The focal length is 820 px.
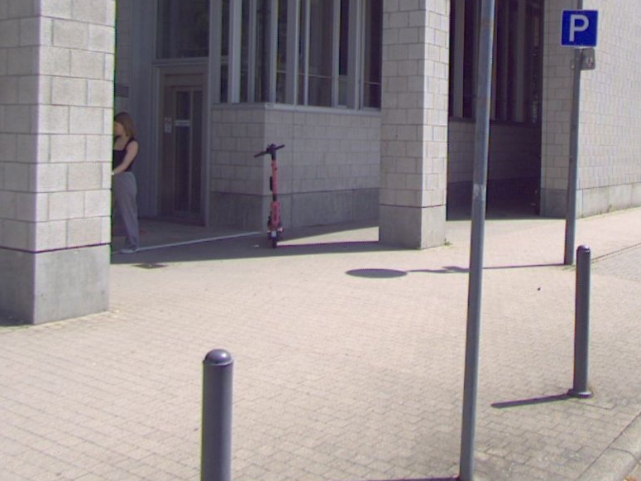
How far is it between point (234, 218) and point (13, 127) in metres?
6.24

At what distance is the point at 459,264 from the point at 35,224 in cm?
472

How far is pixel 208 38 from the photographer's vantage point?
1214cm

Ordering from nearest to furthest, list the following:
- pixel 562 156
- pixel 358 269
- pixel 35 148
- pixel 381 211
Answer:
pixel 35 148, pixel 358 269, pixel 381 211, pixel 562 156

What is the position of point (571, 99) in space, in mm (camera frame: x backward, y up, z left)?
(-14532, 2456, -4605)

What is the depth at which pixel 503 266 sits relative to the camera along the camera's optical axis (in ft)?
29.2

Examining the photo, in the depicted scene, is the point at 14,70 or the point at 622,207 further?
the point at 622,207

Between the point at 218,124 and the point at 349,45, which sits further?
the point at 349,45

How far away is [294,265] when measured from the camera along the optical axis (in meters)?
8.66

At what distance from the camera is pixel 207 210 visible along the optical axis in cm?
1250

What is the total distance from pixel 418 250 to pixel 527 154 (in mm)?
10141

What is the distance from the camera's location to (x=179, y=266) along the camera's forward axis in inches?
348

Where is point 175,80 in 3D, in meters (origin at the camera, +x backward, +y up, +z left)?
(-13.53, 2.53, 2.37)

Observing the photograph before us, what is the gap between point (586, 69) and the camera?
583 inches

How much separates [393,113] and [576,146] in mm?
5625

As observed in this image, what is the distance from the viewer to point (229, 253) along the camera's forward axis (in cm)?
967

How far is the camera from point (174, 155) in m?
13.9

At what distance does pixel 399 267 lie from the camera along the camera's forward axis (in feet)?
28.6

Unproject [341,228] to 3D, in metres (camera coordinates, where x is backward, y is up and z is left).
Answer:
(-11.92, 0.17, -0.31)

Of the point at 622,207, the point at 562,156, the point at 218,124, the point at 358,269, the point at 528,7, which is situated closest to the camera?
the point at 358,269

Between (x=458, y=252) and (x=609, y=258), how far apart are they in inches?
73.4

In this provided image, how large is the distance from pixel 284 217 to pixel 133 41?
3.88 metres

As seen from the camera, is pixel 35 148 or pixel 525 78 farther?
pixel 525 78
